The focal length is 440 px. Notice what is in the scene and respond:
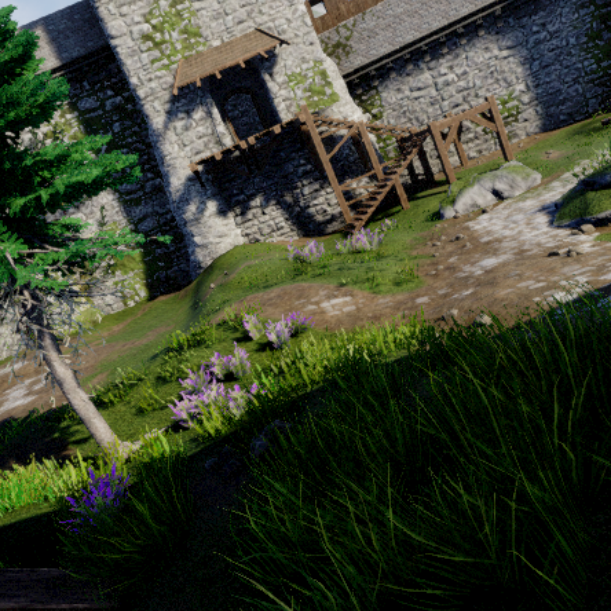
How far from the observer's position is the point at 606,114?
23.3 meters

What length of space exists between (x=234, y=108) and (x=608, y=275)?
27.2 m

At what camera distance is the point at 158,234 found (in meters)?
25.5

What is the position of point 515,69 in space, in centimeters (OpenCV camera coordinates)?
(1153, -1314, 2432)

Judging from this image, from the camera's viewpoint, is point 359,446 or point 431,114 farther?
point 431,114

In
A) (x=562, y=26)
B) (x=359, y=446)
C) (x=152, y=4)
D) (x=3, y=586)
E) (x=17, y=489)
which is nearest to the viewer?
(x=359, y=446)

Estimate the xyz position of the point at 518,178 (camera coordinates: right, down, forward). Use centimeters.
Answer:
(787, -483, 1677)

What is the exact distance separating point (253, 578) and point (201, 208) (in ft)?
69.2

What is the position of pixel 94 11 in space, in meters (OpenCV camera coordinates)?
(-11.43, -15.90, 21.68)

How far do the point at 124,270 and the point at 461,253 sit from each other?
1988 cm

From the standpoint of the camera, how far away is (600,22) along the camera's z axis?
23.4 meters

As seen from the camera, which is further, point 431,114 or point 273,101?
point 431,114

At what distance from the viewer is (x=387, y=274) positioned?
41.7ft

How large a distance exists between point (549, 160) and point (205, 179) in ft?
51.5

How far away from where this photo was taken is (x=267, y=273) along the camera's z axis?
16372 millimetres

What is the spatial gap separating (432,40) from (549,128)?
27.2ft

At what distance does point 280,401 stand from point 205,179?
1949 centimetres

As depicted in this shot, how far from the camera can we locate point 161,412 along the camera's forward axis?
9.13 meters

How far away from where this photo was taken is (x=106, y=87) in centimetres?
2309

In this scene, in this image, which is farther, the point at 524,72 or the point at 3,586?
the point at 524,72

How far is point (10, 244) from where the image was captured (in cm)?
637

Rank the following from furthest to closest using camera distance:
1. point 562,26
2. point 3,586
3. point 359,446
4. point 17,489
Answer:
point 562,26 > point 17,489 > point 3,586 > point 359,446

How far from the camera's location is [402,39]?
23.6 m
